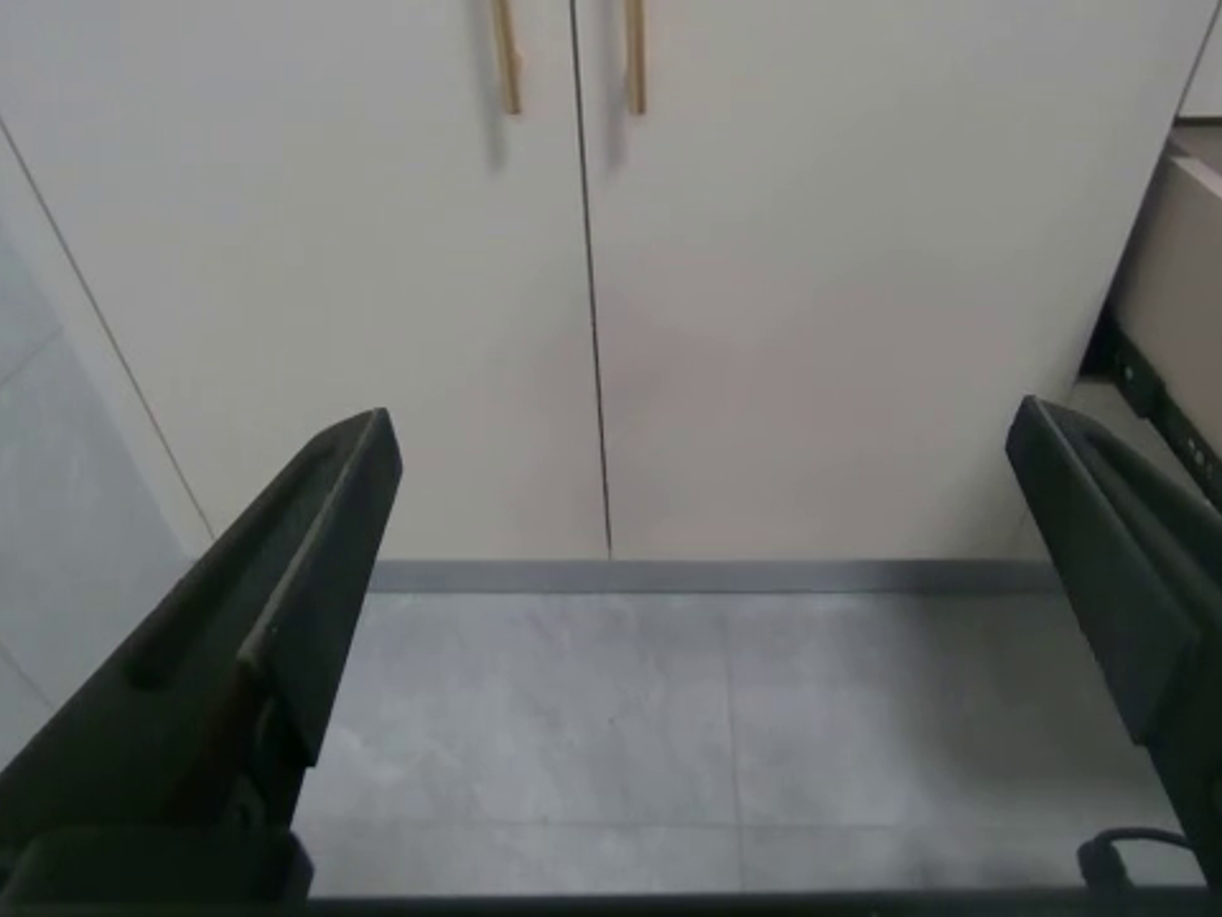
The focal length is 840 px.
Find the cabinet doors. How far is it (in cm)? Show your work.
Location: (599, 281)
Edge pixels: (596, 280), (1108, 280)
Span in the image = 1108 - 596 = 512 px
Physical span ≈ 40.0 cm
Distance = focal length × physical span / span in the image = 840 × 40.0 / 512 = 65.6 cm
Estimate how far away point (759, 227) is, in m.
0.620
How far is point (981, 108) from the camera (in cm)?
56.1
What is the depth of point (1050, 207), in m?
0.609
